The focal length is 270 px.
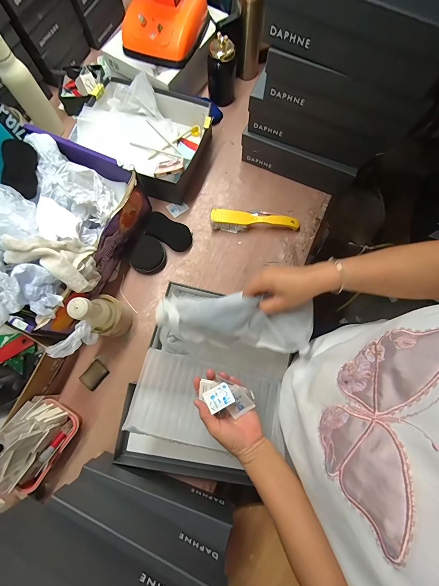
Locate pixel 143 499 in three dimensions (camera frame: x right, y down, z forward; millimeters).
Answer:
(-140, 378, 489)

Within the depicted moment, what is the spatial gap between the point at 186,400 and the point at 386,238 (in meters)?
1.20

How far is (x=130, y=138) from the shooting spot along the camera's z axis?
0.73m

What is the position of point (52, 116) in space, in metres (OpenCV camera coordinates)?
(-0.468, -0.495, 0.748)

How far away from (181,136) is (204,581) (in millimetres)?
959

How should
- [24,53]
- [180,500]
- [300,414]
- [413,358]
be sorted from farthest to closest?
[24,53] → [180,500] → [300,414] → [413,358]

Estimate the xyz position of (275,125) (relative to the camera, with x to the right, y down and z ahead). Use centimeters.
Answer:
(13.1, -38.8, 61.8)

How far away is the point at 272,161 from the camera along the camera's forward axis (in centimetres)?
70.4

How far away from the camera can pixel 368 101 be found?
0.48 metres

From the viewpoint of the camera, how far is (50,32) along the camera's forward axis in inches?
28.58

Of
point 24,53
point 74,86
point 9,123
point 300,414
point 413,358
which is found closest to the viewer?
point 413,358

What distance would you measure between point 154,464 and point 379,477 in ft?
1.61

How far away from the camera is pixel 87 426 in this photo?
60.6cm

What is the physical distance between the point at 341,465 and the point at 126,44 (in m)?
0.97

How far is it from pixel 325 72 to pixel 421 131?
563 millimetres

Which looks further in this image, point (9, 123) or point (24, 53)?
point (24, 53)

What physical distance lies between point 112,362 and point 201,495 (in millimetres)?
349

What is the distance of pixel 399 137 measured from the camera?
535 millimetres

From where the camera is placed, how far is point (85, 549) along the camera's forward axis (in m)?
0.36

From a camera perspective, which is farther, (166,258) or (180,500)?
(166,258)

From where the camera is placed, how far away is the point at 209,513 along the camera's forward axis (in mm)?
490

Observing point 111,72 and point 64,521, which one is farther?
point 111,72

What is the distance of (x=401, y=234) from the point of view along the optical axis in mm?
1206
